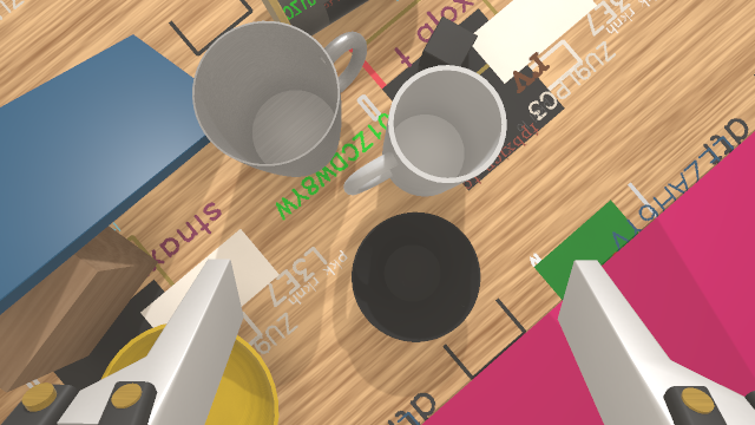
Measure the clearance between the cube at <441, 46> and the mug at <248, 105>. 4.7 cm.
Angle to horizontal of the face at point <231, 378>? 0 deg.
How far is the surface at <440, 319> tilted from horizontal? 50 deg.
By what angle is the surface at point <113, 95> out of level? 33 deg.
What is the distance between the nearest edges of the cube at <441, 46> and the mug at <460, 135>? 2.7 cm.
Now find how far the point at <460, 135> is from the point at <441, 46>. 6.9 cm.
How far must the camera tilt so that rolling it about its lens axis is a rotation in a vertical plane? 87 deg.
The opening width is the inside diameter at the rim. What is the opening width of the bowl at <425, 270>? 9.1 cm.
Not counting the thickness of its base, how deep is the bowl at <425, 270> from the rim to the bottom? 2.8 cm.
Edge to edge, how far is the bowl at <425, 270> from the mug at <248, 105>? 6.0 cm.
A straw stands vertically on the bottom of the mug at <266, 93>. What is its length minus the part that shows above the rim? 10.5 cm.
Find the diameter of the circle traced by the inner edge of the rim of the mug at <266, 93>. 8.1 cm.
